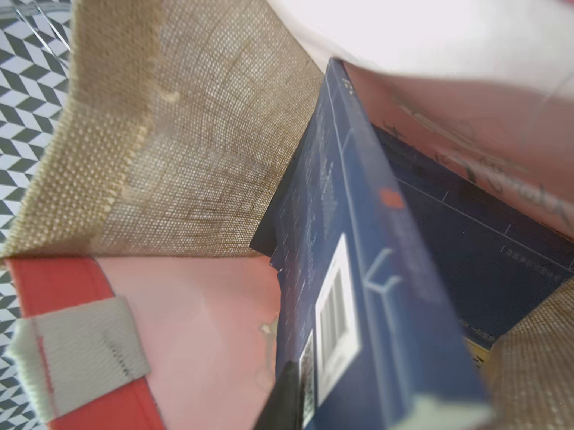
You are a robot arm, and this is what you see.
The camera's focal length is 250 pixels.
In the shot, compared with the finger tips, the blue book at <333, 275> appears higher.
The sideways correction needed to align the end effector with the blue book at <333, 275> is 0.9 cm right.
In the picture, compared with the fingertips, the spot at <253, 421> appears lower.
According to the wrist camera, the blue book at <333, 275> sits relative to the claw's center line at 4.2 cm up.
